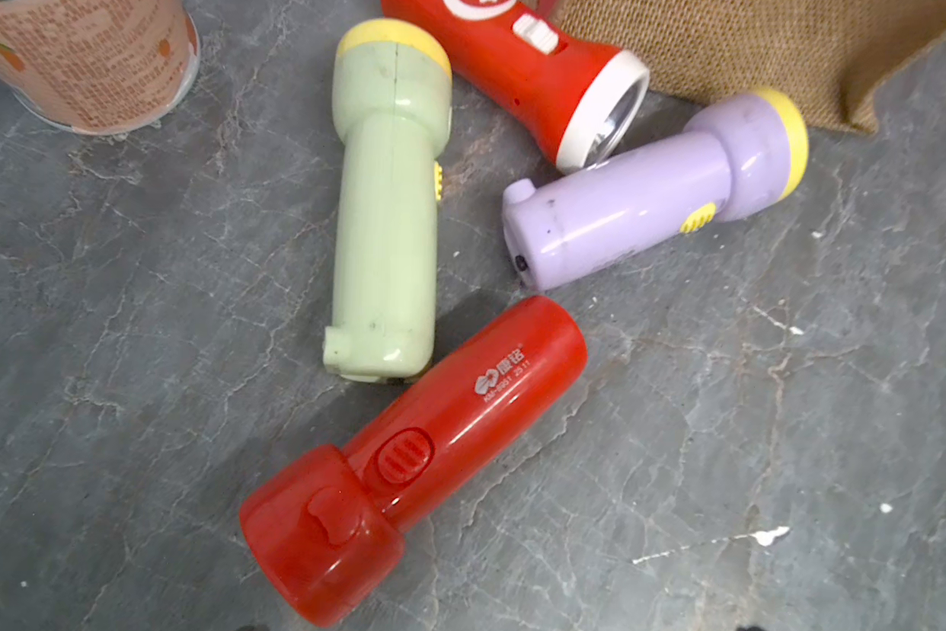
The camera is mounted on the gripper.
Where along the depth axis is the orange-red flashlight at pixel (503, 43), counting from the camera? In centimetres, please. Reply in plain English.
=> 20.3 centimeters or so.
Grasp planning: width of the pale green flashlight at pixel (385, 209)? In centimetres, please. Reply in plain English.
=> Probably around 3.5 centimeters.
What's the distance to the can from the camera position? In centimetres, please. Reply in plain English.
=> Roughly 16.2 centimeters from the viewpoint.
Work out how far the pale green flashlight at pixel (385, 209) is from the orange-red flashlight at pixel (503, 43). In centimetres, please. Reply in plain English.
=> About 8.3 centimeters, straight-line.
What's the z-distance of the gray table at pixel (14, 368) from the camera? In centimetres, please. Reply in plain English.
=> About 18.4 centimeters from the camera.
